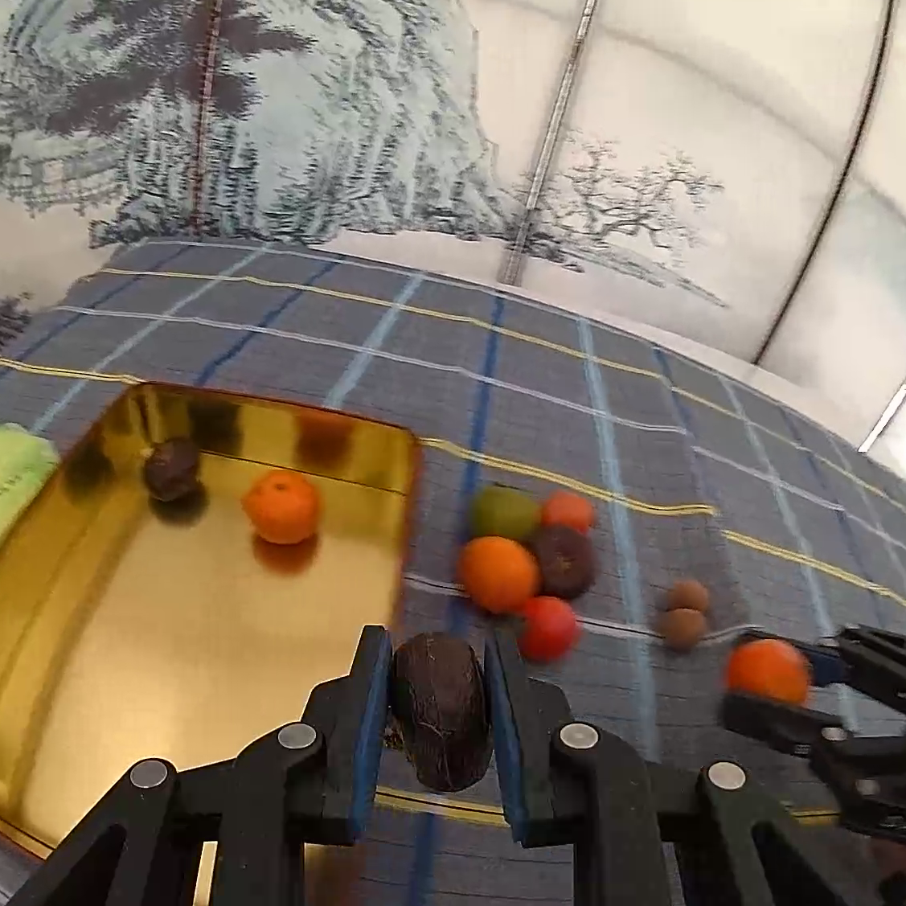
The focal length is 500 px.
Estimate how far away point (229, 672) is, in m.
0.20
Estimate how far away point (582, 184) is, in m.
0.60
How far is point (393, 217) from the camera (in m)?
0.63
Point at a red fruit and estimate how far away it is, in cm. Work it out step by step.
Pixel: (552, 628)
Edge pixels: (546, 661), (553, 597)
Span in the image = √((553 − 546)² + (661 − 597)²) = 64 px
True span ≈ 3.0 cm
Depth = focal length × true span / span in the image = 500 × 3.0 / 64 = 23.4 cm
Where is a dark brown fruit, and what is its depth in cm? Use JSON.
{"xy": [436, 682], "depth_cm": 10.5}
